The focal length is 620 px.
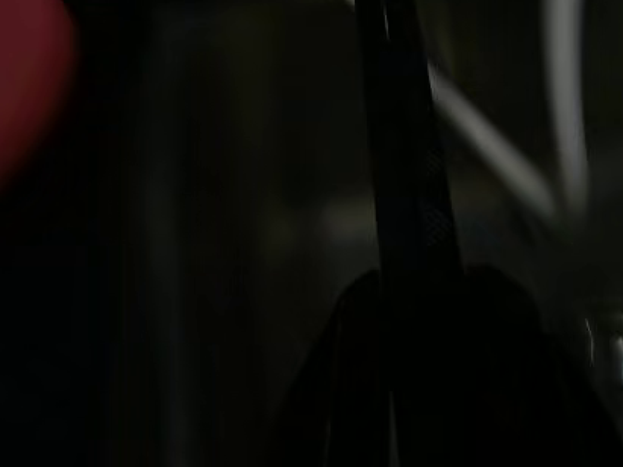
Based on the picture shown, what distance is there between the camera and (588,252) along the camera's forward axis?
39.1 centimetres

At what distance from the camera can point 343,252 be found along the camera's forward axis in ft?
1.20

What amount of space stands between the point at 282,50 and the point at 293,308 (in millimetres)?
139

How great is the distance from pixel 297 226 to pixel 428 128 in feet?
0.84

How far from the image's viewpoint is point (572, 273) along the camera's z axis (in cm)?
38.6

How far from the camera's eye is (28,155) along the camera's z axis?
196 mm

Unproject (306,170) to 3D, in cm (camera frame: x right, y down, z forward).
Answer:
(-0.2, -3.8, 37.2)

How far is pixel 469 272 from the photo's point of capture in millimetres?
101

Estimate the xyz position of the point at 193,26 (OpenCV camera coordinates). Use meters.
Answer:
(-0.055, -0.097, 0.296)

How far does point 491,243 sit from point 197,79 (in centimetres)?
20.9

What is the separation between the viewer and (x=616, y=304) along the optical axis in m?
0.37

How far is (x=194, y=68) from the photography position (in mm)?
303

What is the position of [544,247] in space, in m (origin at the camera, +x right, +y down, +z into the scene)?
(0.153, 0.009, 0.393)

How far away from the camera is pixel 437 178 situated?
0.11m

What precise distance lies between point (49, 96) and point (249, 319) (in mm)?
161

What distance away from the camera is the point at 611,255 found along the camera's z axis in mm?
390
